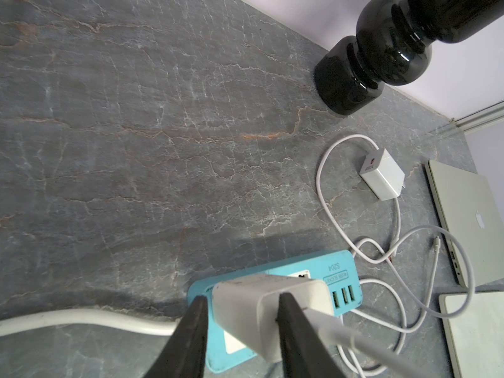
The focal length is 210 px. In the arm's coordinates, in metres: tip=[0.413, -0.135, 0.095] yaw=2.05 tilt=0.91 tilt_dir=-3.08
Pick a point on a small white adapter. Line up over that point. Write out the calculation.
Small white adapter: at (381, 172)
Where the gripper would land: (193, 291)
Offset right in the image ≈ 0.244 m
Offset up in the image ≈ 0.125 m
Image right, in the arm's axes = (cos(yaw), sin(yaw)) = (cos(2.05), sin(2.05)) = (-0.461, 0.887)
Image up, in the arm's axes = (-sin(yaw), cos(yaw)) = (-0.887, -0.461)
Move = offset right · image right + offset up · image up = 0.244 · (-0.461, 0.887) + 0.125 · (-0.887, -0.461) = (-0.223, 0.159) m
New position = tip + move = (0.413, -0.135) + (-0.223, 0.159) = (0.190, 0.024) m
Length of the move = √((-0.223)² + 0.159²) = 0.274 m
Already lined up (within 0.02 m)? 0.274 ≥ 0.02, so no
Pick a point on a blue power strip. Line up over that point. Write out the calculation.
Blue power strip: at (329, 265)
Where the gripper would land: (193, 291)
Offset right in the image ≈ 0.120 m
Offset up in the image ≈ 0.016 m
Image right, in the arm's axes = (cos(yaw), sin(yaw)) = (cos(2.05), sin(2.05)) = (-0.461, 0.887)
Image up, in the arm's axes = (-sin(yaw), cos(yaw)) = (-0.887, -0.461)
Move = offset right · image right + offset up · image up = 0.120 · (-0.461, 0.887) + 0.016 · (-0.887, -0.461) = (-0.070, 0.099) m
New position = tip + move = (0.413, -0.135) + (-0.070, 0.099) = (0.343, -0.036) m
Length of the move = √((-0.070)² + 0.099²) = 0.121 m
Already lined up (within 0.02 m)? 0.121 ≥ 0.02, so no
